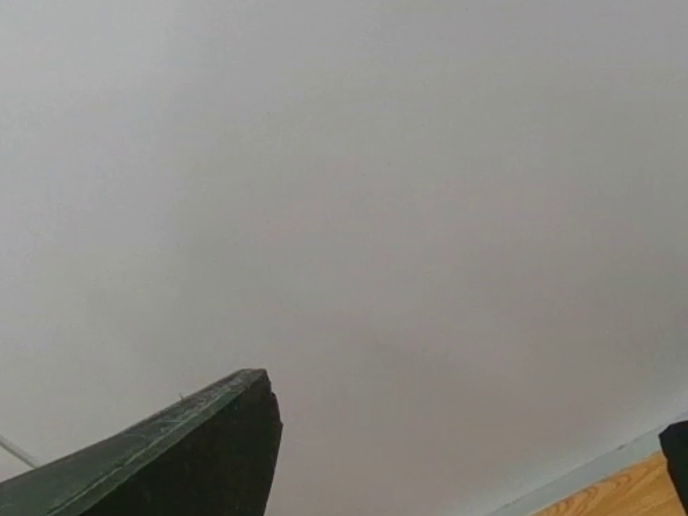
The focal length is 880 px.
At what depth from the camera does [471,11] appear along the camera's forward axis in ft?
1.72

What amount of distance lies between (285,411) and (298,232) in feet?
0.52

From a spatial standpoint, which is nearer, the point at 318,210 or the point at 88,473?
the point at 88,473

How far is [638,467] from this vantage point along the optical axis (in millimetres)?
670

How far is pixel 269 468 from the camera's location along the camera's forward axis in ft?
0.50

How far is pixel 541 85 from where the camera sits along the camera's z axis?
21.50 inches

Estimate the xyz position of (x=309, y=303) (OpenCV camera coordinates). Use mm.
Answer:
(-22, 33, 639)

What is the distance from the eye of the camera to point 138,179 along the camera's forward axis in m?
0.59

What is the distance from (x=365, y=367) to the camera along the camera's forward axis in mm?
668

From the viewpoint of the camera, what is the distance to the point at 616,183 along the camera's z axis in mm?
580

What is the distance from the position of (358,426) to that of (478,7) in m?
0.34

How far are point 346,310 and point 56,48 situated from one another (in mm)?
243

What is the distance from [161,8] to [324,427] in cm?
33.1

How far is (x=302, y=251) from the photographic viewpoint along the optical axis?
2.023 ft

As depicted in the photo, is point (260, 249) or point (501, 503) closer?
point (260, 249)

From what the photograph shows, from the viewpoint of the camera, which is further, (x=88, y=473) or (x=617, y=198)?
(x=617, y=198)

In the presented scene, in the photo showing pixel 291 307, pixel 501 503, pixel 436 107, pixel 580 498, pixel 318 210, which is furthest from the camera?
pixel 501 503

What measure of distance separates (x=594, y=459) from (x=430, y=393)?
157mm

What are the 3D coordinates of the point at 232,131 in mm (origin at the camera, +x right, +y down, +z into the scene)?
(-65, -77, 572)

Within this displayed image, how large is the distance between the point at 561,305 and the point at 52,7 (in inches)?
14.72

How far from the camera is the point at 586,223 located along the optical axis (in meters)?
0.60

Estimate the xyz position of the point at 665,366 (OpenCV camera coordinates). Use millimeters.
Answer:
(253, 86, 662)

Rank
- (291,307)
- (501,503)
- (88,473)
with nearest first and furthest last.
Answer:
(88,473)
(291,307)
(501,503)
